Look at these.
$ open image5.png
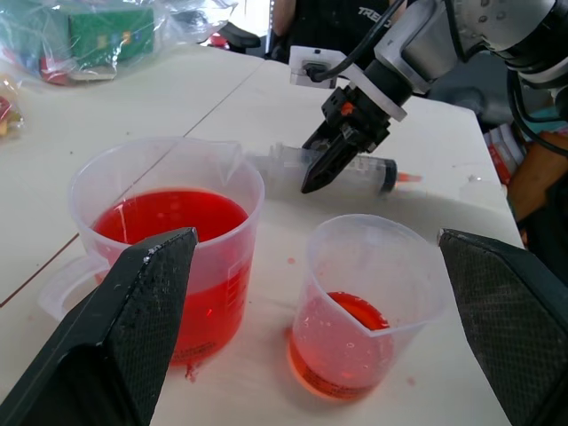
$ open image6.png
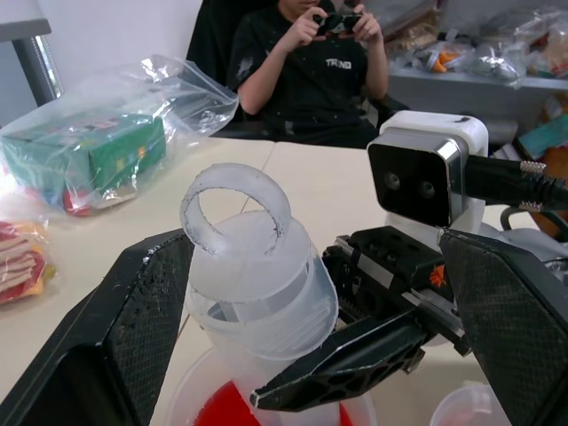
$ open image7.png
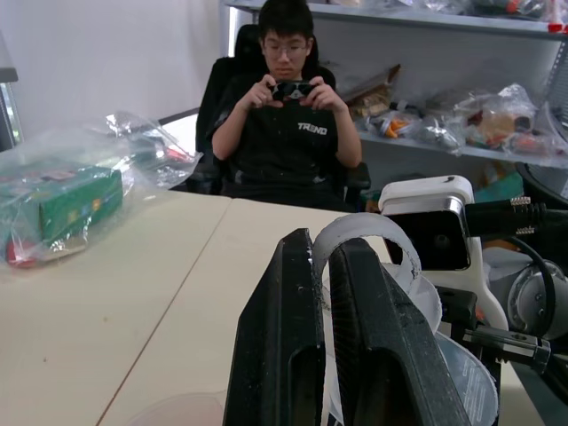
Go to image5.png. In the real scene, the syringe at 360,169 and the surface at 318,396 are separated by 21 centimetres, point to point.
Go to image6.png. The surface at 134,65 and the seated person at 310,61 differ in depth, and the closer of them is the surface at 134,65.
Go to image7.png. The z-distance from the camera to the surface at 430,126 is 142 centimetres.
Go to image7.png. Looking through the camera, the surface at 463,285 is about 18 centimetres away.
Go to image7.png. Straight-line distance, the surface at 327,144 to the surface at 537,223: 96 centimetres.
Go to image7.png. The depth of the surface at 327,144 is 109 centimetres.
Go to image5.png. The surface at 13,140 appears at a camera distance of 35 centimetres.
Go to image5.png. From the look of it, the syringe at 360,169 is 34 centimetres from the camera.
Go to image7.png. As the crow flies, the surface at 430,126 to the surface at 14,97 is 136 centimetres.
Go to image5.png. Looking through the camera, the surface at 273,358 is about 22 centimetres away.
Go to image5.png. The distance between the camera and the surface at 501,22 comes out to 25 centimetres.
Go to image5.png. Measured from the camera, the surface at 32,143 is 35 centimetres away.
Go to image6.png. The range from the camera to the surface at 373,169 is 16 centimetres.
